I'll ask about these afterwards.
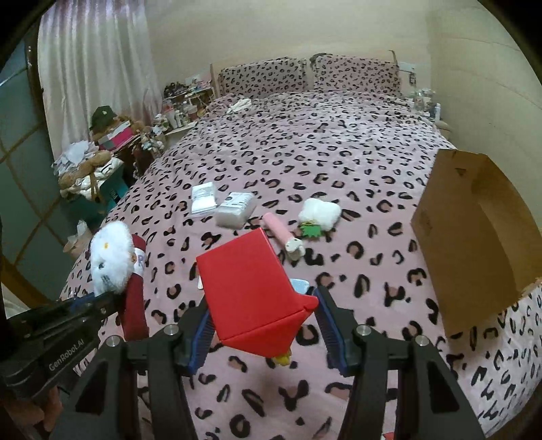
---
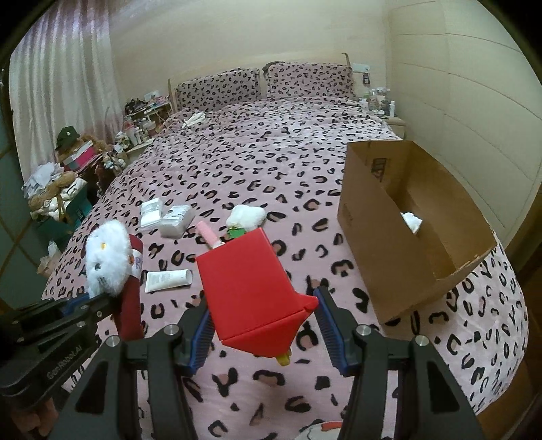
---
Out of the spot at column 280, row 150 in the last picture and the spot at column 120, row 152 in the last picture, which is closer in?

spot at column 280, row 150 in the last picture

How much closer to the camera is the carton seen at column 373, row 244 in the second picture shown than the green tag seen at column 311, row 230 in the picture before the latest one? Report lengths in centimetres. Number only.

9.4

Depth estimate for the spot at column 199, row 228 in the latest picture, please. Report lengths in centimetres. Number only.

40.9

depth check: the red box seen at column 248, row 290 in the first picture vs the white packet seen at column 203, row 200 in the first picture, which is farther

white packet

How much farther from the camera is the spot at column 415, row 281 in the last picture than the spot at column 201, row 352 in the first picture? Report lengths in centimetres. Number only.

9.3

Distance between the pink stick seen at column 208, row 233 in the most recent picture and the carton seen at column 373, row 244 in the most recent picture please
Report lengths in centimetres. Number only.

29.0

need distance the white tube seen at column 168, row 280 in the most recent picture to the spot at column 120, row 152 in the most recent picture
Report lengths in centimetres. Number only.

174.3

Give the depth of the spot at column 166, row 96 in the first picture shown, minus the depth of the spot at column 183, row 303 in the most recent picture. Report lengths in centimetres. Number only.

123.1

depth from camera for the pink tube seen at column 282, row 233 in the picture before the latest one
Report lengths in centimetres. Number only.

34.9

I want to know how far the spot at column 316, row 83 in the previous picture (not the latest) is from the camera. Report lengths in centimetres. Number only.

129.8

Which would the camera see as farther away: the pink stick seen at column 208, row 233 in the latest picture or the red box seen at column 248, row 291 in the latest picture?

pink stick

